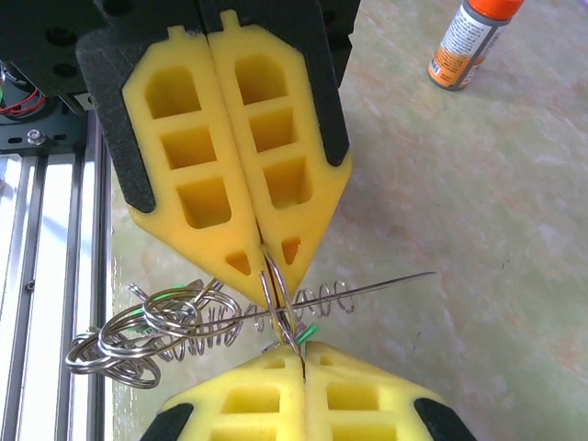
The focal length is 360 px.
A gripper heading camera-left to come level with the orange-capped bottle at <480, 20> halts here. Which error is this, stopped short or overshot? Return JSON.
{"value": "overshot"}
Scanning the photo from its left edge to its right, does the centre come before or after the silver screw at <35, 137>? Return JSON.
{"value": "after"}
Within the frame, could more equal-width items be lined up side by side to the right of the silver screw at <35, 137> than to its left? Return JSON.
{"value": "yes"}
